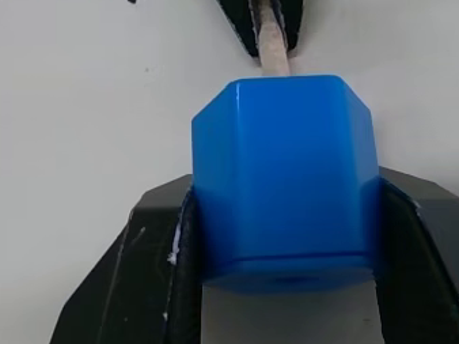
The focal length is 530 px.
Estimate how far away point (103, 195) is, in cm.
10.5
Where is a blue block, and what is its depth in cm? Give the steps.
Pixel: (284, 174)
Opposite edges: (194, 188), (379, 180)
Span in the image = √((379 − 194)² + (188 − 180)²) = 185 px
True span ≈ 2.9 cm
Depth = focal length × true span / span in the image = 530 × 2.9 / 185 = 8.3 cm
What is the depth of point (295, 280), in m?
0.081
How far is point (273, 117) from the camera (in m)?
0.079
